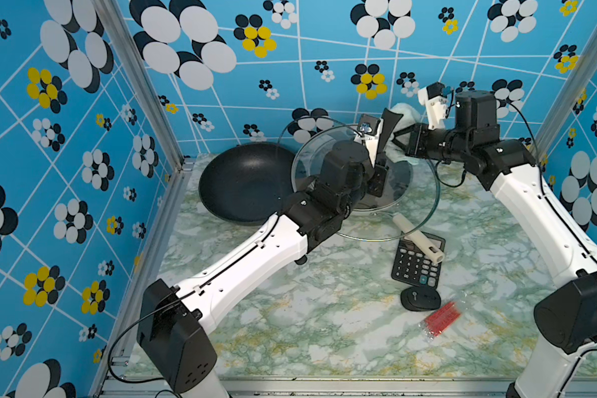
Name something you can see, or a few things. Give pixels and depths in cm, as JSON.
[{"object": "black calculator", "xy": [413, 257], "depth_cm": 97.5}]
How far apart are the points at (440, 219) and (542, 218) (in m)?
0.57
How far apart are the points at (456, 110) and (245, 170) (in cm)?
73.5
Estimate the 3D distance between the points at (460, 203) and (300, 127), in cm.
54.4
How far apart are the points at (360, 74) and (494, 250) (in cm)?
61.3
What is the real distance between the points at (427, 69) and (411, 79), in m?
0.05
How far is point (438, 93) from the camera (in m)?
0.71
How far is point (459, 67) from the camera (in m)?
1.02
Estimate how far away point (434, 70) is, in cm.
102.2
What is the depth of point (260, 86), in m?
1.06
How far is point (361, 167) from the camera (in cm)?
54.9
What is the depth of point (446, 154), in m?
0.68
